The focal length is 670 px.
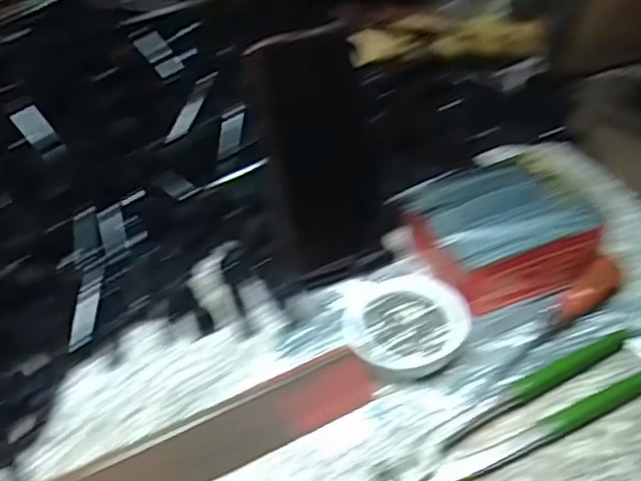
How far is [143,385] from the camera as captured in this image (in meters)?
0.460

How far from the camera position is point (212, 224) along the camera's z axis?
0.531 m

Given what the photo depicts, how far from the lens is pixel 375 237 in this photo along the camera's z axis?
54.1 cm

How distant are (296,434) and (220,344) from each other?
94mm

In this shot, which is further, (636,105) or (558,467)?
(636,105)

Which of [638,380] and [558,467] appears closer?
[558,467]

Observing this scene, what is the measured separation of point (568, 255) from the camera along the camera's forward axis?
0.493 meters

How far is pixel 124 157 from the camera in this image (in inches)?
21.82

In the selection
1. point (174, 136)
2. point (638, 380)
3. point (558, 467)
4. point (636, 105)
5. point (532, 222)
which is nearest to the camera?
point (558, 467)

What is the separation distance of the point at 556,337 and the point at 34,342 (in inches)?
14.18

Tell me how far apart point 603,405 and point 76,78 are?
484 millimetres

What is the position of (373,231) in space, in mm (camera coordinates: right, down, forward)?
(43, -7, 543)

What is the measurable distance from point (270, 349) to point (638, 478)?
0.240 m

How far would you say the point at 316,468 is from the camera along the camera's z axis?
1.301ft

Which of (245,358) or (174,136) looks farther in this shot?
(174,136)

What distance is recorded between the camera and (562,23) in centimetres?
73.0

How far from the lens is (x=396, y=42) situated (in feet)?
2.132

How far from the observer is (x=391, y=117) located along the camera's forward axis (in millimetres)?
621

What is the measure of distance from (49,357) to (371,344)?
222 millimetres

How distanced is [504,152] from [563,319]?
201 mm

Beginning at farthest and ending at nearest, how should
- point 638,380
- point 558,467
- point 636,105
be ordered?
point 636,105 → point 638,380 → point 558,467

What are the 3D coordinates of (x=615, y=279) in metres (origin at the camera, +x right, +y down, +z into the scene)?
(0.214, 0.028, 0.493)

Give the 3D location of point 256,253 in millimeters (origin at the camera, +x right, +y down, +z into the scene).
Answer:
(-50, 11, 526)
